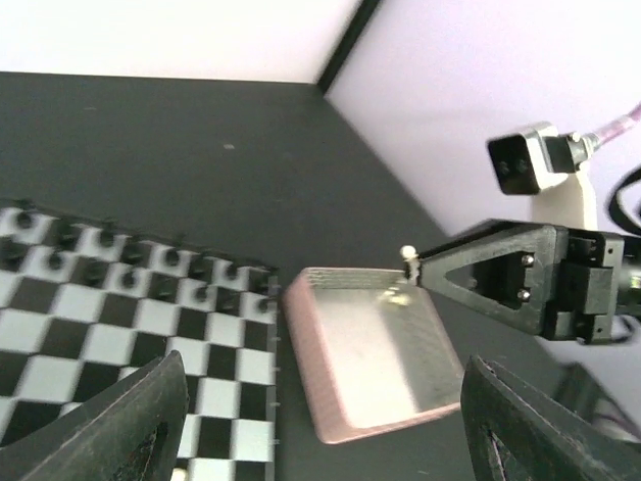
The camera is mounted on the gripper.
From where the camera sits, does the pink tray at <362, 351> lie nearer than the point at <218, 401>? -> No
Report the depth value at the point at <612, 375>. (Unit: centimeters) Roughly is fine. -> The depth is 64cm.
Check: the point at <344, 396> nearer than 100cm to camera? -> Yes
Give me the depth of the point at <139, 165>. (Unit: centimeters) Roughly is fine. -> The camera is 47cm from the point at <139, 165>.
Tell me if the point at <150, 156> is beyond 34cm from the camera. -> Yes
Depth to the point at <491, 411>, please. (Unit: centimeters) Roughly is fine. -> 8cm, roughly.
